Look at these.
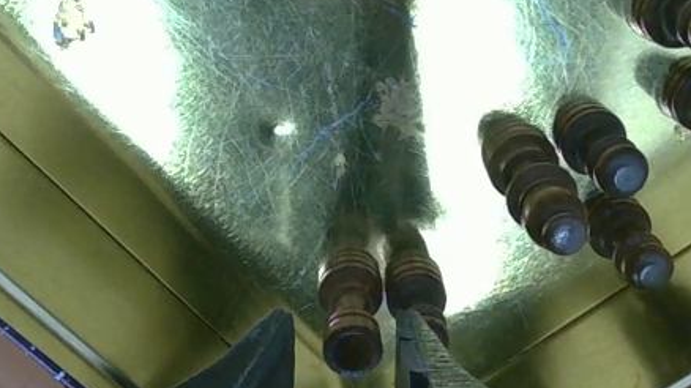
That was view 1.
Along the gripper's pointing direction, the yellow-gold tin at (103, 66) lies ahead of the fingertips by 5 cm.
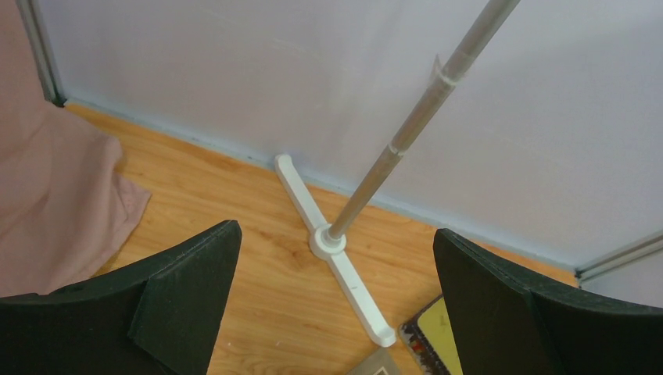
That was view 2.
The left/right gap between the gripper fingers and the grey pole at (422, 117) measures 8 cm to the right.
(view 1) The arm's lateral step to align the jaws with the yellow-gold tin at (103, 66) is 5 cm to the left.
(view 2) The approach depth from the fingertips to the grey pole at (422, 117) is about 20 cm.
